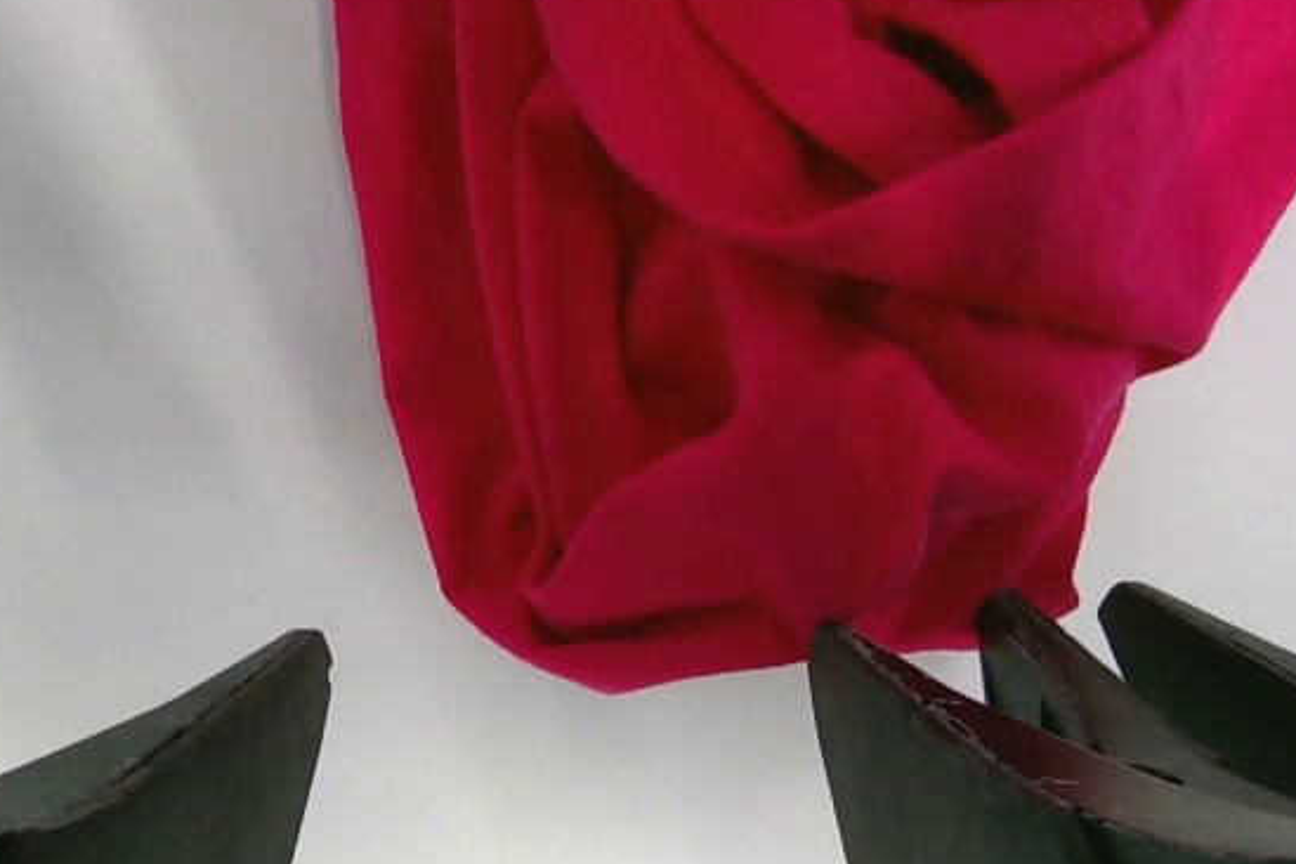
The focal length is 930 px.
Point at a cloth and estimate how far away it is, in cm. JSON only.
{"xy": [782, 272], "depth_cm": 14.4}
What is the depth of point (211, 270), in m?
0.17
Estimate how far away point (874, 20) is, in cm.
14.8
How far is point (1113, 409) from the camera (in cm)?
16.5
